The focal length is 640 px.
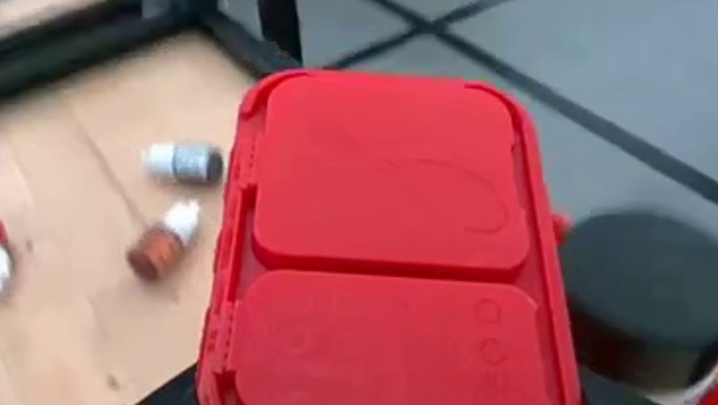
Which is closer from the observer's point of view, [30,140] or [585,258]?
[585,258]

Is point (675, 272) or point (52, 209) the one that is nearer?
point (675, 272)

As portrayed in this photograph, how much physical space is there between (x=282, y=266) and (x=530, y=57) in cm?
209.0

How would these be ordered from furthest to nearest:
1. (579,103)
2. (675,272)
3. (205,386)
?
(579,103), (675,272), (205,386)

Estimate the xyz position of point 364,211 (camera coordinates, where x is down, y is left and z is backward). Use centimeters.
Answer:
(0.1, -0.1, -8.6)

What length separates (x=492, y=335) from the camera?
0.08m

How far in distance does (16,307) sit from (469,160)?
0.936 feet

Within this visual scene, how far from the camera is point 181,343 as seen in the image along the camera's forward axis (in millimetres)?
283

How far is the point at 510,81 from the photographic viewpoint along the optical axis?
1960 mm

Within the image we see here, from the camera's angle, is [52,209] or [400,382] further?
[52,209]

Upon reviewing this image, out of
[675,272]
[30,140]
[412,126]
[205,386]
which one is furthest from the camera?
[30,140]

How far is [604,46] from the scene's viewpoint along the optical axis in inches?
81.75

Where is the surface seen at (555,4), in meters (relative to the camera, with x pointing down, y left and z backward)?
(-0.666, -0.663, -2.281)

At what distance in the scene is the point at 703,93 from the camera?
6.132 feet

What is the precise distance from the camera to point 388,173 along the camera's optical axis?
90 millimetres

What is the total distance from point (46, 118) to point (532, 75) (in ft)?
5.74

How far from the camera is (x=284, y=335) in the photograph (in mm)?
75

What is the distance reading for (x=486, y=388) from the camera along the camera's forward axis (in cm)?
7.4

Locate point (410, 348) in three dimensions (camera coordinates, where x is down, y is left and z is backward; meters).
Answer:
(0.018, -0.006, -0.075)

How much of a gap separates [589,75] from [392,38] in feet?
2.07

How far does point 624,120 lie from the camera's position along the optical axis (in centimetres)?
179.7

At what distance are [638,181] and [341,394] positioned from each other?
1.69 metres

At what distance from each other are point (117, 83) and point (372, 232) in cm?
41.1
